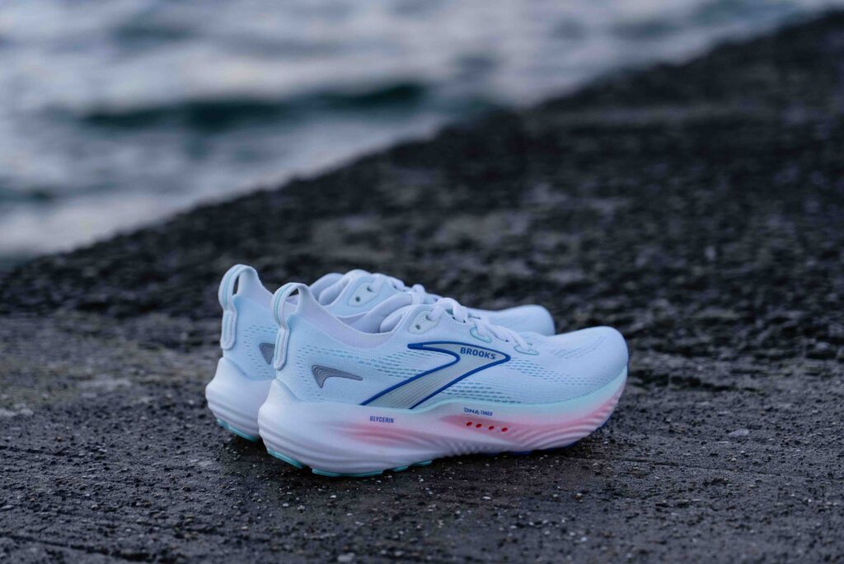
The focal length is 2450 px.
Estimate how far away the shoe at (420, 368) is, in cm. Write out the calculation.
Opposite edges: (272, 359), (622, 391)
Actual span parallel to the image plane ≈ 24.6 cm
Span in pixels = √((622 − 272)² + (391 − 359)²) = 351 px
Depth = focal length × actual span ÷ span in pixels = 2450 × 24.6 ÷ 351 = 171.7 cm
